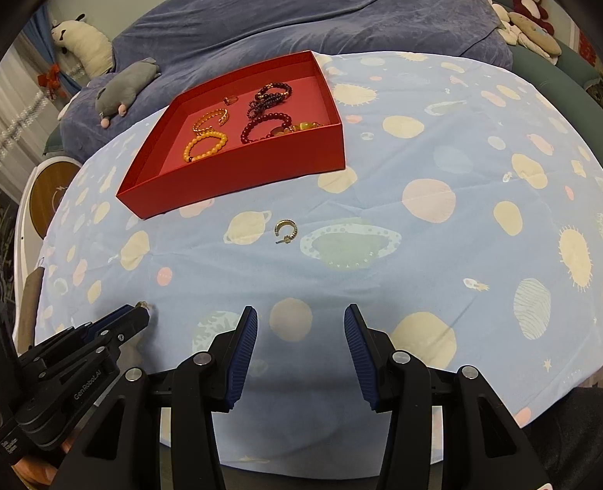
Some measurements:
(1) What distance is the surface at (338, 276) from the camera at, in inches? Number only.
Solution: 6.4
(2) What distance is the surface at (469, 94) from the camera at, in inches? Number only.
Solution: 9.4
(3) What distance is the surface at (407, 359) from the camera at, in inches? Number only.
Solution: 2.9
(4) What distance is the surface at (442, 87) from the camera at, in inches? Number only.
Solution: 10.1
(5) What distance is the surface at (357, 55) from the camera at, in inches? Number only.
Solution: 14.1
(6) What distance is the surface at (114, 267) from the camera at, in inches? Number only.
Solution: 8.8
